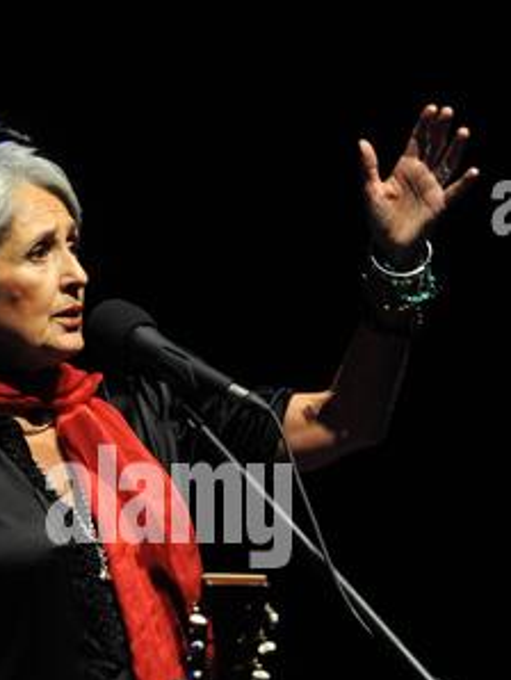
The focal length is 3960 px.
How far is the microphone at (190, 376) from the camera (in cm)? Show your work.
Edge pixels: (86, 332), (272, 406)
Actual size across the line of sight ≈ 24.1 cm
Size in pixels = sqrt((272 - 86)^2 + (406 - 332)^2) = 200 px
Distance = focal length * actual size / size in pixels = 3960 * 24.1 / 200 = 477.2 cm
